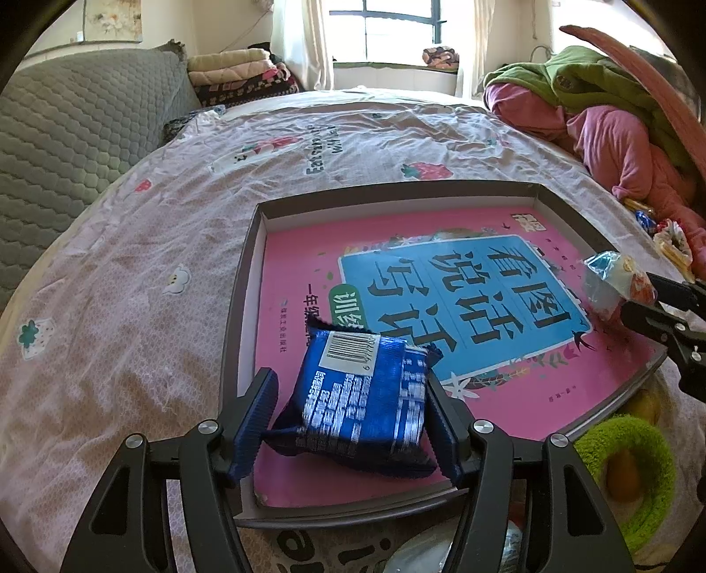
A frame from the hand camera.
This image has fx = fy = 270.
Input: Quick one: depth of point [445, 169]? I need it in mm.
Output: 324 mm
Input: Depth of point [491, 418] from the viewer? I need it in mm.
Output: 113 mm
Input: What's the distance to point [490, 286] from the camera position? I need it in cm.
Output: 17.1 cm
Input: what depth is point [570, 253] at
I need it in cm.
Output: 19.1 cm
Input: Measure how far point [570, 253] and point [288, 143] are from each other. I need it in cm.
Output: 43.6 cm
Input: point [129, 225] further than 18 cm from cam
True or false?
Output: true
